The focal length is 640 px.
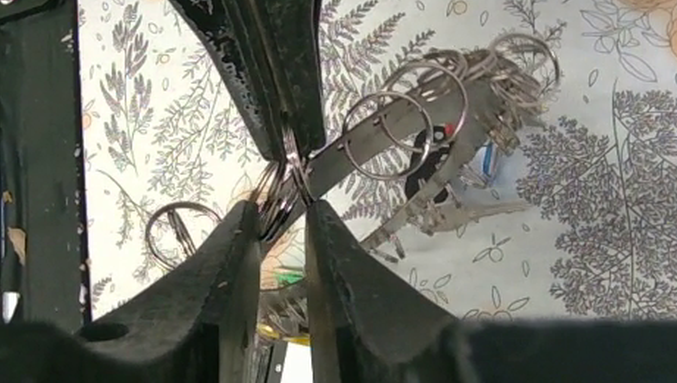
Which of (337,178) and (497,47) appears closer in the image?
(337,178)

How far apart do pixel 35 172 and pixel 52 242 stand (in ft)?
0.158

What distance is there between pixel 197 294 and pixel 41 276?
341mm

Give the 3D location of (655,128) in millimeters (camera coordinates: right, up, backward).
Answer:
(150, 31, -313)

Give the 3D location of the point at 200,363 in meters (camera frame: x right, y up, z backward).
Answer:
(-0.015, -0.018, -0.068)

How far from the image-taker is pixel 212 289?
0.091 meters

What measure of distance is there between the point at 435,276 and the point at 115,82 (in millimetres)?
228

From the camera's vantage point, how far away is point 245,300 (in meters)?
0.118

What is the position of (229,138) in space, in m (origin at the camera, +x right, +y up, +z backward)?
(-0.064, 0.031, -0.366)

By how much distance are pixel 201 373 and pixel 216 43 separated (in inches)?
2.93

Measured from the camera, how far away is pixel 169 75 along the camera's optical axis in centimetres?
38.1

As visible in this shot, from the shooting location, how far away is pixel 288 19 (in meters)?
0.122

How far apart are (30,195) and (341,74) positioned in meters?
0.216

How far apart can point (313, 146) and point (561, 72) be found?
0.713 ft

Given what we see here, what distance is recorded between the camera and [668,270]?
305mm

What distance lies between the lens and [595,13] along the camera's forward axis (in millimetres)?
325

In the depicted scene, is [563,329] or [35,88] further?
[35,88]

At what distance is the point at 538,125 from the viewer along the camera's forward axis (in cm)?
32.6

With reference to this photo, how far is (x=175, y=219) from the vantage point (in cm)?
36.3

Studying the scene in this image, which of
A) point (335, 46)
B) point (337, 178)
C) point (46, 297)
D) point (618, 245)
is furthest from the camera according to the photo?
point (46, 297)

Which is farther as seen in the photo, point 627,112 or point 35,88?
point 35,88

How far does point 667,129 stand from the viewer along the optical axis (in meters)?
0.312

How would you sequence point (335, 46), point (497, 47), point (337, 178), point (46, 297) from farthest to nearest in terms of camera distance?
point (46, 297) > point (335, 46) > point (497, 47) > point (337, 178)
